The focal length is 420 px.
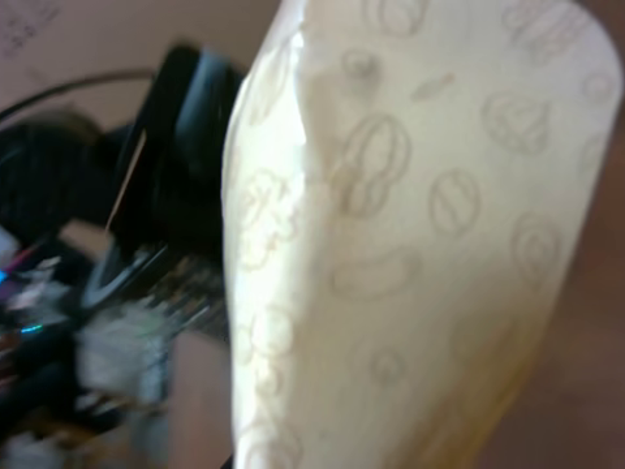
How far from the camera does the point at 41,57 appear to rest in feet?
2.214

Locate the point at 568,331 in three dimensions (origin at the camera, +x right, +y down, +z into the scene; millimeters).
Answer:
(250, 95, 399)

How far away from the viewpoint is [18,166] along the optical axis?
23.4 centimetres

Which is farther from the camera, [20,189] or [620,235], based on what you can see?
[620,235]

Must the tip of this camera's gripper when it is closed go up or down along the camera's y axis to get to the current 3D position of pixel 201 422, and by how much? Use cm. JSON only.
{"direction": "down", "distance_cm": 25.8}

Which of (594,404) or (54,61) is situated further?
(54,61)

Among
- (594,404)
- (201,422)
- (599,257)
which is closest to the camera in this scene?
(594,404)

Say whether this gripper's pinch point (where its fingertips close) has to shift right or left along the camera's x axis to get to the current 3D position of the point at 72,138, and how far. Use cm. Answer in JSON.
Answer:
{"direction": "left", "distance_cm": 13.9}

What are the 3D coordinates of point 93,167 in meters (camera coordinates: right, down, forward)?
(-0.124, -0.038, 0.244)

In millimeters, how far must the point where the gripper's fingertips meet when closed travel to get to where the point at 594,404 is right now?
363

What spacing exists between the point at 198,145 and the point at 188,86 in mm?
34

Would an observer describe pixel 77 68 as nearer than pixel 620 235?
No

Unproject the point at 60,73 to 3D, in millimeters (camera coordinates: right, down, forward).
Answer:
(-401, -257, 686)

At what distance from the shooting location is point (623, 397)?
337 millimetres

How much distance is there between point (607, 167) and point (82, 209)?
55.5 centimetres

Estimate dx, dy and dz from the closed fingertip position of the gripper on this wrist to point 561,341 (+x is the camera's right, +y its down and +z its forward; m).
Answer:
(0.239, 0.070, 0.304)

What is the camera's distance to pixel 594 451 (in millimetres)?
327

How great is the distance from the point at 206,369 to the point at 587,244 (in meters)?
0.616

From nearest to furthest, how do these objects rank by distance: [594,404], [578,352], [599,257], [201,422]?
[594,404] → [578,352] → [599,257] → [201,422]

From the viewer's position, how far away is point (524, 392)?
391mm

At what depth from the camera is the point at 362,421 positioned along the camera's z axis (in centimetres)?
6.5

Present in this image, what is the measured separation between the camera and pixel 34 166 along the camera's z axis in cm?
23.6

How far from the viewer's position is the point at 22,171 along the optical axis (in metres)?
0.235

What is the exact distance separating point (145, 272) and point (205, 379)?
346 millimetres

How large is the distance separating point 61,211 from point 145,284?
23.7cm

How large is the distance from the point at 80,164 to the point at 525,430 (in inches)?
16.02

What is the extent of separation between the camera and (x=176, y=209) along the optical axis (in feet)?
0.892
